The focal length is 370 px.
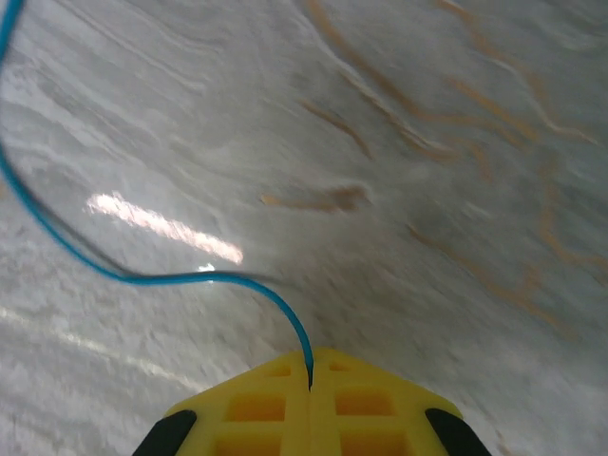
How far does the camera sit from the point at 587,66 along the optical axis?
0.07 m

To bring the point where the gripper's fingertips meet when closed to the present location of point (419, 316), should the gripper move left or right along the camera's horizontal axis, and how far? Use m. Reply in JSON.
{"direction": "right", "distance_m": 0.027}

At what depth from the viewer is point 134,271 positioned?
0.09 meters

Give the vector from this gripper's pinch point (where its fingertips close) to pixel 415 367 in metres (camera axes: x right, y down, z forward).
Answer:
(0.027, 0.000, 0.002)

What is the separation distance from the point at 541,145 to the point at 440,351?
53 mm

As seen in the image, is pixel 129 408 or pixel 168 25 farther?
pixel 129 408

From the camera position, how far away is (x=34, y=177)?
8.8 cm

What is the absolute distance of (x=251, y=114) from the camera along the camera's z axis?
0.08 meters

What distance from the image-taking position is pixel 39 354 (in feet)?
0.35

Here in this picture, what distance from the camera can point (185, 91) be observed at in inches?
3.07

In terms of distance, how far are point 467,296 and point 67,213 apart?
0.10 m

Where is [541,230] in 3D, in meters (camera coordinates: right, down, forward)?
(0.051, 0.000, 0.080)

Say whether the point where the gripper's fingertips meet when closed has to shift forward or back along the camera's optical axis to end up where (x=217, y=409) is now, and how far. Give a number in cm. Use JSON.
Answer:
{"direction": "back", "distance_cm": 2.9}

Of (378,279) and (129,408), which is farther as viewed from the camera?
(129,408)

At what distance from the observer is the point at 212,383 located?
0.10 meters

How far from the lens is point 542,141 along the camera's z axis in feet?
0.24

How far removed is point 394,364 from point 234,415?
45mm

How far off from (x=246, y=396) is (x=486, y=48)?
0.08 metres

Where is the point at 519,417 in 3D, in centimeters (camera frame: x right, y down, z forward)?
(5.6, 5.0, 9.7)

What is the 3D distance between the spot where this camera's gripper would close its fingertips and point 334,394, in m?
0.02

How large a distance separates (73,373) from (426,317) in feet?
0.33

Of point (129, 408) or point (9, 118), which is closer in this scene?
point (9, 118)

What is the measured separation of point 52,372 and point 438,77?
0.13 m

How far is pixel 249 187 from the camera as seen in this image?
83mm

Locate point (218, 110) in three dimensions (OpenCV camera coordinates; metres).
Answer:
(-0.019, -0.025, 0.078)
